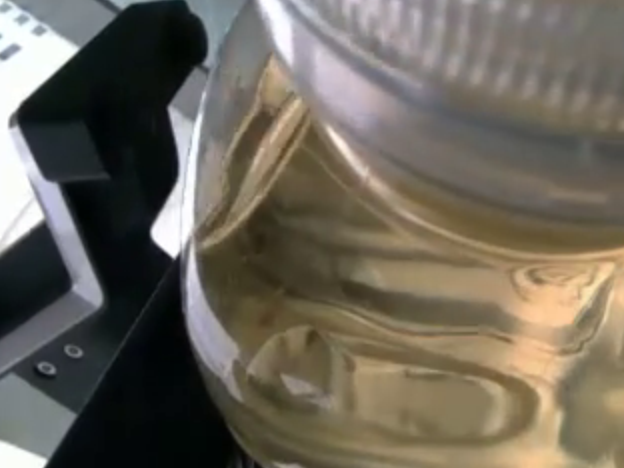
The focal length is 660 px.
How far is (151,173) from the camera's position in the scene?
0.809ft

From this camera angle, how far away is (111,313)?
283 mm

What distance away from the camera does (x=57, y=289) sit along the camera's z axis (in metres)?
0.284

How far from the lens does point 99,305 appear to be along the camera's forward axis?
273 millimetres

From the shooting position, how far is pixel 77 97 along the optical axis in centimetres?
20.5
